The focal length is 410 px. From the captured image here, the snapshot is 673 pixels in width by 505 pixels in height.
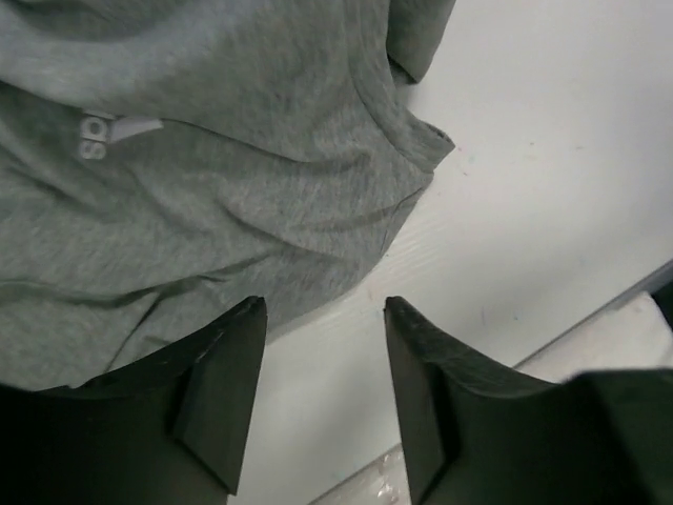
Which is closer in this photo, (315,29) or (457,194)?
(315,29)

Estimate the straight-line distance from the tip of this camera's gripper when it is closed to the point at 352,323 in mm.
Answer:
78

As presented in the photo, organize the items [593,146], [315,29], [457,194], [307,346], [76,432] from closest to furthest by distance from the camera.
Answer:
1. [76,432]
2. [315,29]
3. [307,346]
4. [457,194]
5. [593,146]

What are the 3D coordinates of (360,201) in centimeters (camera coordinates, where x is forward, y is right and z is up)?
(19.5, 1.0, 2.7)

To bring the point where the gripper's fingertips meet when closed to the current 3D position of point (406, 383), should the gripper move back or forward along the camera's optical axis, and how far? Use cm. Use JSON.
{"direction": "back", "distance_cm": 3.7}

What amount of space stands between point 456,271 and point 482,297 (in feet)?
0.071

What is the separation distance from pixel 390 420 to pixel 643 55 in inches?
11.90

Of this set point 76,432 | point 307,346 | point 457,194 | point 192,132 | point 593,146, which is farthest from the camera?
point 593,146

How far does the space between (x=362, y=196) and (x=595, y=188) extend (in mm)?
173

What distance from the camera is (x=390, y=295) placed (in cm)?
23.0

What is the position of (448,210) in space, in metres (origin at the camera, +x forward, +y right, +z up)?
(0.243, 0.064, 0.028)

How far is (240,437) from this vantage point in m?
0.119

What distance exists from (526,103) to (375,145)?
0.134 metres

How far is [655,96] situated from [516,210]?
0.470 ft

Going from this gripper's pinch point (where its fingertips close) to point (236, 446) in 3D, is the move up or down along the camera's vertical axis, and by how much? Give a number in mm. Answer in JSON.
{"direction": "down", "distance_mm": 36}

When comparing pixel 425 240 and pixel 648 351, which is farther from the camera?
pixel 648 351

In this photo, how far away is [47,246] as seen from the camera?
17.8 cm

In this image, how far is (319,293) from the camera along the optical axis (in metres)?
0.207

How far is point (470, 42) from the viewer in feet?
0.847

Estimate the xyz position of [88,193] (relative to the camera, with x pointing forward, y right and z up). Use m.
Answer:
(0.178, -0.110, 0.029)

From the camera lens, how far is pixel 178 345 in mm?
96

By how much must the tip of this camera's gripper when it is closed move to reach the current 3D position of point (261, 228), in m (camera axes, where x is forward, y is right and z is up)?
(0.039, -0.030, 0.030)

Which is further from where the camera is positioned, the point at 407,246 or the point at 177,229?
the point at 407,246

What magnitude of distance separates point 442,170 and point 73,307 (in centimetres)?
20.5

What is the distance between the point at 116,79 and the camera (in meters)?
0.155

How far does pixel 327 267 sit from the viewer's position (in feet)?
0.674

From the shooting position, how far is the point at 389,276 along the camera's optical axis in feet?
0.757
